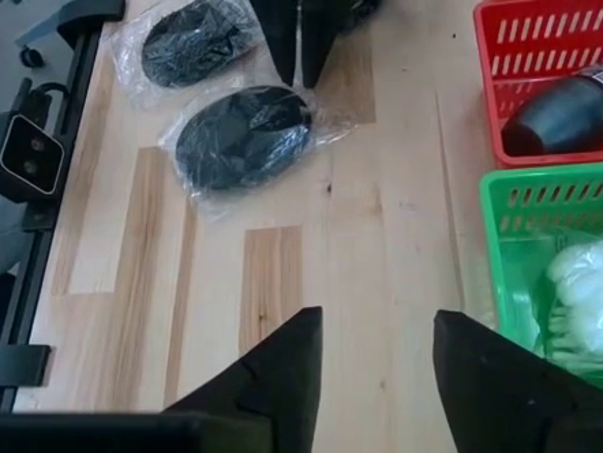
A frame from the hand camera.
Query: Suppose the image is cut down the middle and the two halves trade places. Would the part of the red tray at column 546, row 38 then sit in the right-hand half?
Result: No
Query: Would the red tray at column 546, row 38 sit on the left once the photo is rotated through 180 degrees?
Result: Yes
